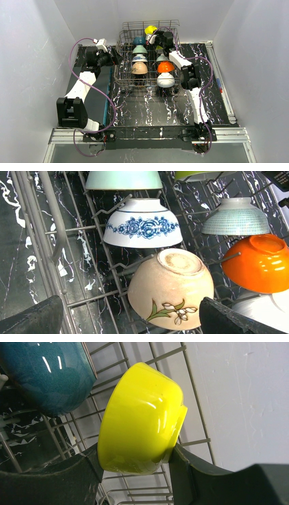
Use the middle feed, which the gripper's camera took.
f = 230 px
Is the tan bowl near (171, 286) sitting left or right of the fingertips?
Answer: right
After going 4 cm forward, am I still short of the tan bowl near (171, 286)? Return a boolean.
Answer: true
